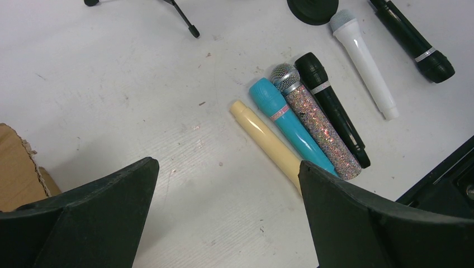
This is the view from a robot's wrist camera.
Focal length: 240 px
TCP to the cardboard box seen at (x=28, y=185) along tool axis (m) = 0.020
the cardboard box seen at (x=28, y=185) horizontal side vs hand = left
